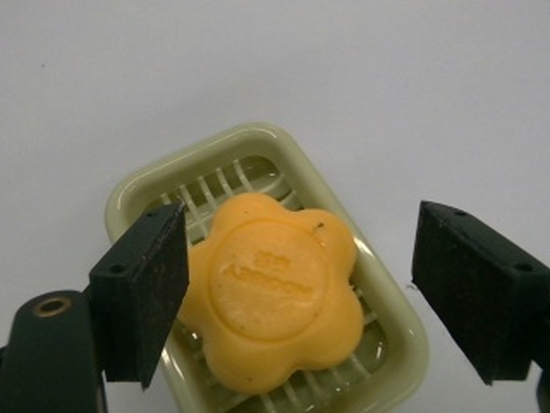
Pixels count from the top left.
What's the camera's distance to point (57, 88)? Answer in a sentence.
It's roughly 20.7 cm from the lens.
If you stretched a string from the orange flower-shaped soap bar @ (274, 289) straight to point (57, 88), how long would it be? Tell me briefly.
Close to 18.0 cm.
Quick check: how far is point (387, 338) from point (535, 16)? Answer in a sentence.
I get 23.6 cm.
Kindly provide the distance between point (205, 265) and point (152, 246). Tell me briefly.
Around 4.2 cm.
Given the orange flower-shaped soap bar @ (274, 289) and point (535, 16), return the one farther from the camera. Tell me briefly.
Probably point (535, 16).
how far is it point (317, 246) to point (418, 276)
Tell me briefly.
roughly 3.2 cm
What's the depth of point (317, 246) in this frame? Answer in a sentence.
The camera is 12.0 cm from point (317, 246).
Distance from camera to point (418, 276): does it exceed 4 cm?
yes
